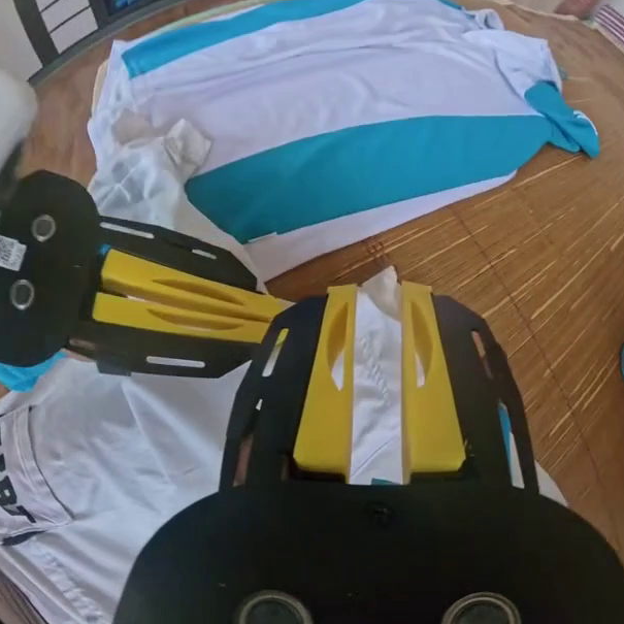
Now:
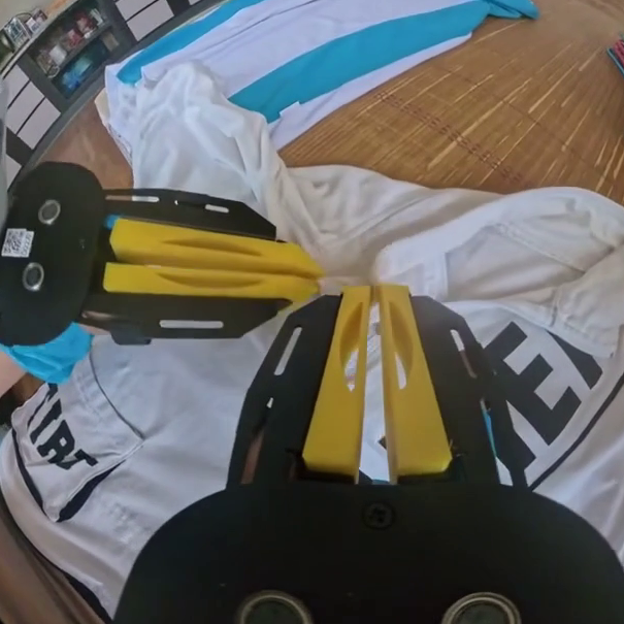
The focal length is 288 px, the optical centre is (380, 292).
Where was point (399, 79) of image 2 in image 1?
[406, 230]
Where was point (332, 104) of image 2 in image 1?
[314, 246]
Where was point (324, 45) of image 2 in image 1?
[343, 132]
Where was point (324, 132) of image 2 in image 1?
[291, 288]
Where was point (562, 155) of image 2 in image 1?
[541, 382]
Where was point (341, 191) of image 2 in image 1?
hidden
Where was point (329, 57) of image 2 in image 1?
[341, 156]
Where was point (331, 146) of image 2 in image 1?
hidden
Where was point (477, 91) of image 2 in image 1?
[487, 274]
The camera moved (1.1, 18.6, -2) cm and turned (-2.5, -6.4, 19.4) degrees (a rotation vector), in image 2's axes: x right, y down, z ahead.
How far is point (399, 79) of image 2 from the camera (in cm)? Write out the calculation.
Same point in image 1: (406, 230)
Lens distortion: too large to triangulate
Depth ≈ 31.8 cm
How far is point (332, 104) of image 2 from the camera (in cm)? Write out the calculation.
Same point in image 1: (314, 246)
Lens distortion: too large to triangulate
Depth ≈ 30.1 cm
